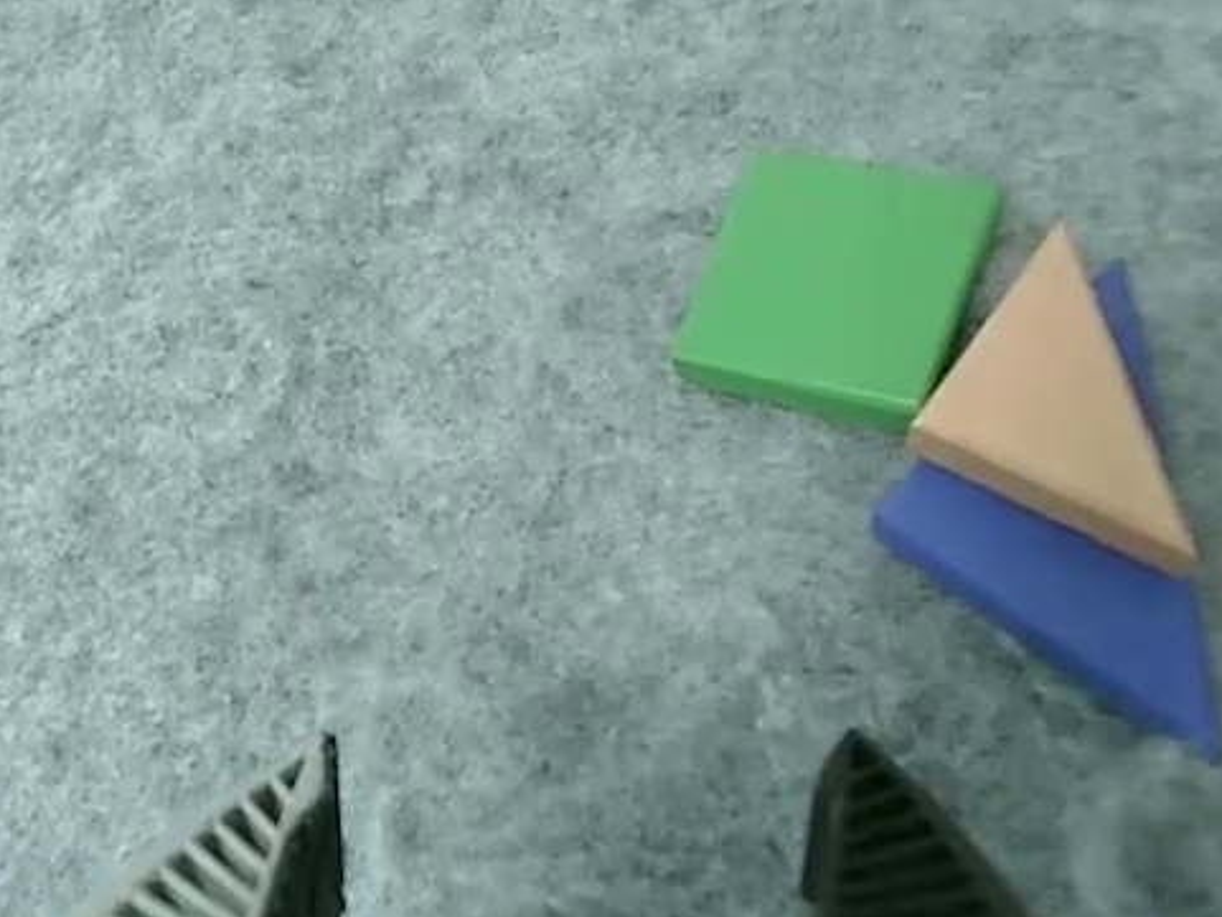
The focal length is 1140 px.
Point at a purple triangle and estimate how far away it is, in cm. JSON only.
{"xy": [1114, 621], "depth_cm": 13.9}
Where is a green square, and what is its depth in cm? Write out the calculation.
Location: (832, 290)
Opposite edges: (717, 236), (956, 324)
Apparent size = √((956 − 717)² + (324 − 236)²) = 255 px
Actual size ≈ 3.6 cm
Distance from the camera = focal length × actual size / apparent size = 1140 × 3.6 / 255 = 16.1 cm
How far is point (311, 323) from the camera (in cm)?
19.7
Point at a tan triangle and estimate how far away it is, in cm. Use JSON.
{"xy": [1035, 417], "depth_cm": 14.2}
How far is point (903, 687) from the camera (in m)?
0.149
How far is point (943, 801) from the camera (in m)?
0.143
